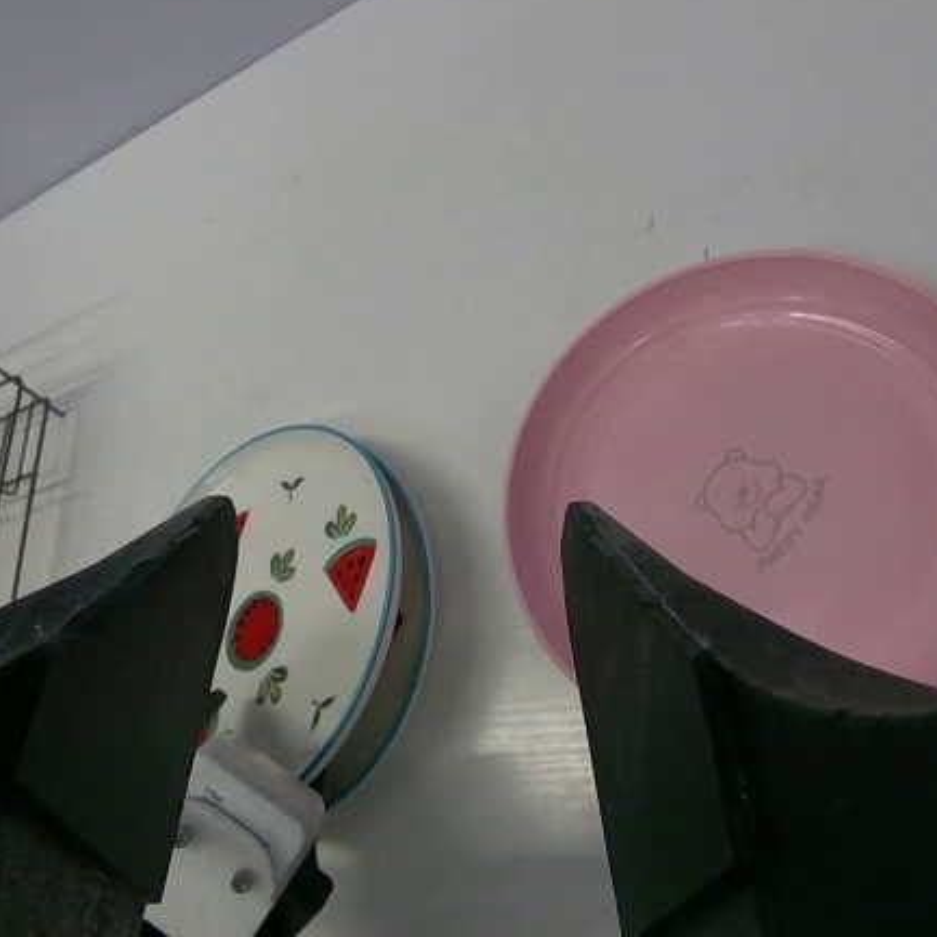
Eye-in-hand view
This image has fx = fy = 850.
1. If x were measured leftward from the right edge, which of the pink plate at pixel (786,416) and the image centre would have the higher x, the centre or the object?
the centre
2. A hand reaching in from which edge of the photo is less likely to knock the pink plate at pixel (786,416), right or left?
left
